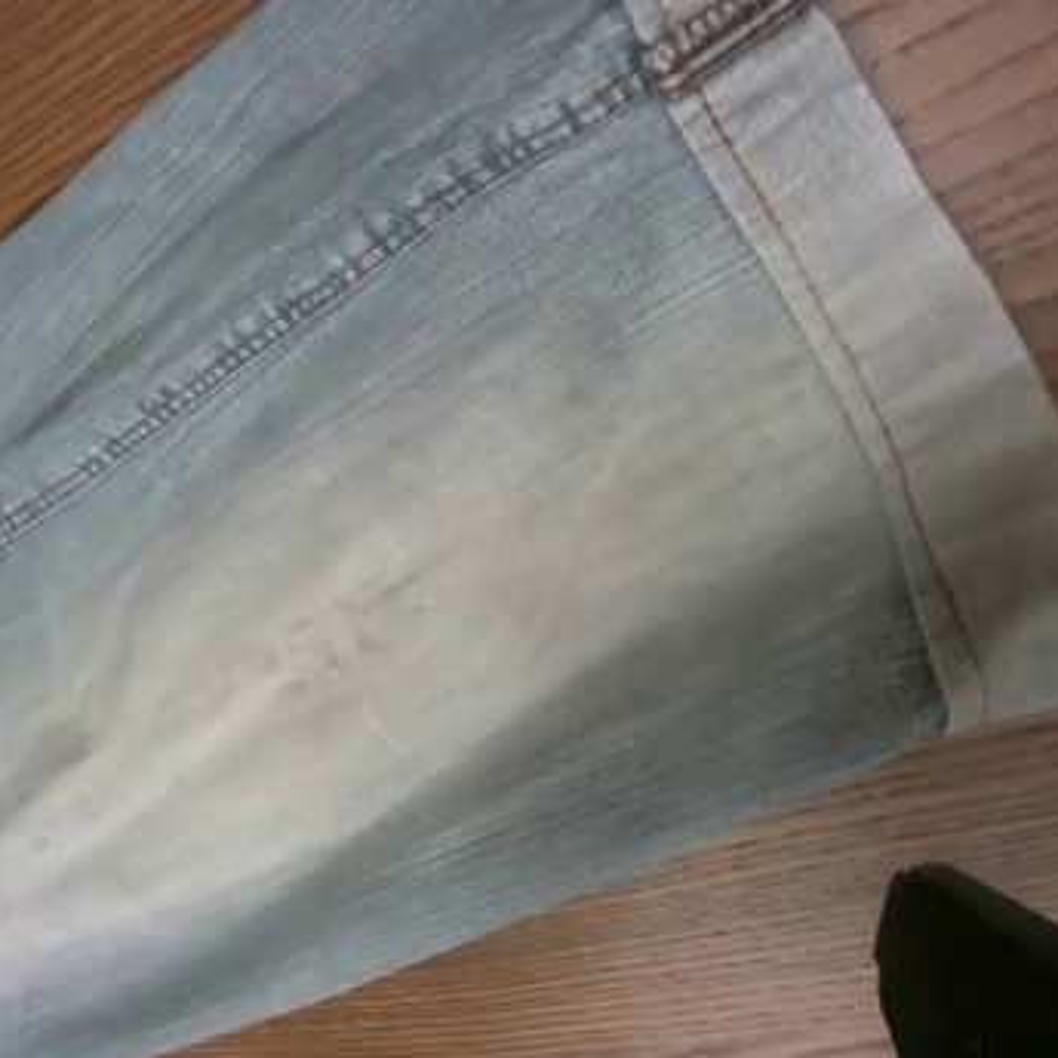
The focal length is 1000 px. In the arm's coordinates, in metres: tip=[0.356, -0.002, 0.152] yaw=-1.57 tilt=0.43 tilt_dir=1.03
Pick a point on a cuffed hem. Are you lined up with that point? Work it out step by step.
Cuffed hem: pixel (899, 401)
Going straight down, the gripper lands at: (675, 565)
Gap right in the image ≈ 0.045 m
Gap up in the image ≈ 0.040 m
Image right, in the arm's axes = (cos(yaw), sin(yaw)) = (cos(-1.57), sin(-1.57)) = (0.001, -1.000)
Image up, in the arm's axes = (-sin(yaw), cos(yaw)) = (1.000, 0.001)
Move = gap right × image right + gap up × image up = 0.045 × (0.001, -1.000) + 0.040 × (1.000, 0.001) = (0.040, -0.045) m
New position = tip + move = (0.356, -0.002) + (0.040, -0.045) = (0.396, -0.047) m
Length of the move = √(0.040² + (-0.045)²) = 0.060 m
Lined up (within 0.02 m)? 0.060 ≥ 0.02, so no
